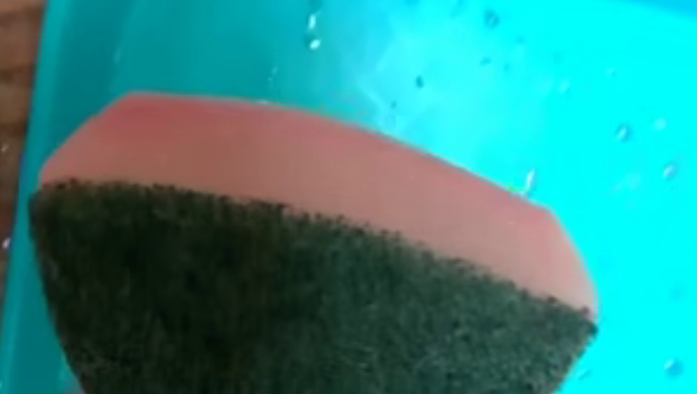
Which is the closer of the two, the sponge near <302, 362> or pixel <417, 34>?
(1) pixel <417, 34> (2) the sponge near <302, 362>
2
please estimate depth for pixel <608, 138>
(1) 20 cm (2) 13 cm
1
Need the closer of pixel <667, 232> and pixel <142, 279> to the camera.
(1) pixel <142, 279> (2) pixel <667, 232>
1
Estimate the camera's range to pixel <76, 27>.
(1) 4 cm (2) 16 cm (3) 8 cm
2
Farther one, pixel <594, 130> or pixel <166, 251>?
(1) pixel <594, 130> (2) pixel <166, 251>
1
